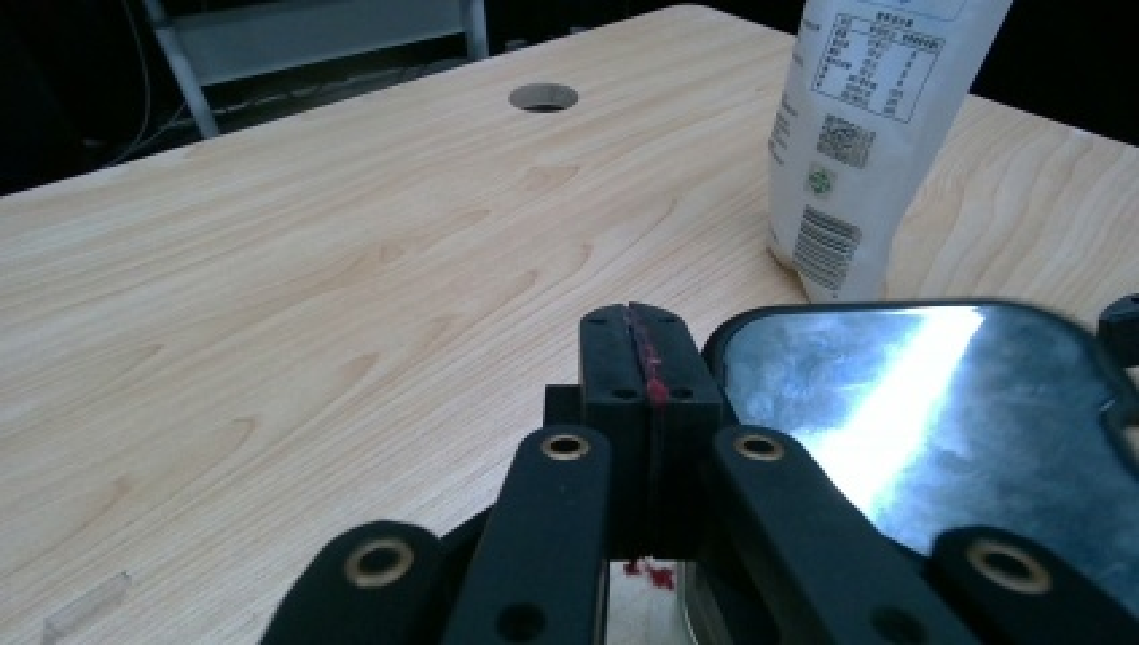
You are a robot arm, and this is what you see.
range to the barcode at [828, 237] - 24.1 centimetres
the barcode at [828, 237] breadth - 2.4 centimetres
